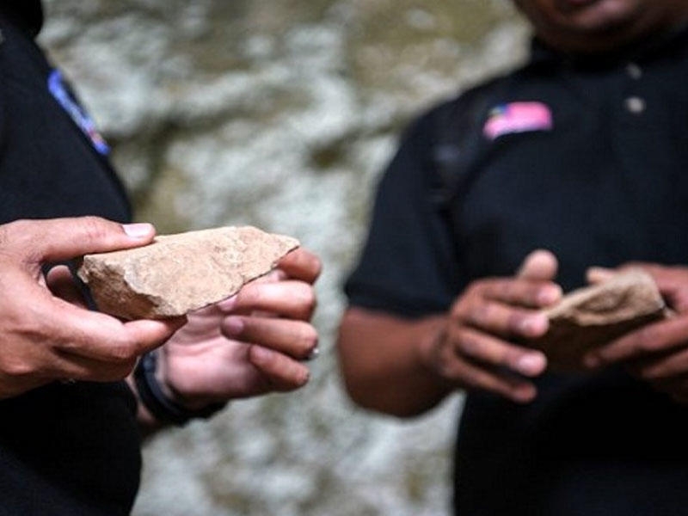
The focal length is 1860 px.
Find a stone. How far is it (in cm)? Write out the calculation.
Location: (181, 271)
Endpoints: (91, 291), (297, 245)
Size in pixels = √((297 − 91)² + (291 − 245)²) = 211 px
Actual size ≈ 13.7 cm
Distance from the camera = focal length × actual size ÷ size in pixels = 1860 × 13.7 ÷ 211 = 120.8 cm
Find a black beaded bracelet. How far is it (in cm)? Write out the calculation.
Location: (162, 400)
Endpoints: (134, 371), (206, 418)
Size in pixels = √((206 − 134)² + (418 − 371)²) = 86 px
Actual size ≈ 6.8 cm
Distance from the camera = focal length × actual size ÷ size in pixels = 1860 × 6.8 ÷ 86 = 147.1 cm
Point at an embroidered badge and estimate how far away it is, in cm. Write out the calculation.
Location: (76, 111)
Endpoints: (49, 75), (107, 153)
Size in pixels = √((107 − 49)² + (153 − 75)²) = 97 px
Actual size ≈ 7.7 cm
Distance from the camera = focal length × actual size ÷ size in pixels = 1860 × 7.7 ÷ 97 = 147.6 cm
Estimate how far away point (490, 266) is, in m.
1.832
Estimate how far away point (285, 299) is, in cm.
138.6
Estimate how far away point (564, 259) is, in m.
1.781
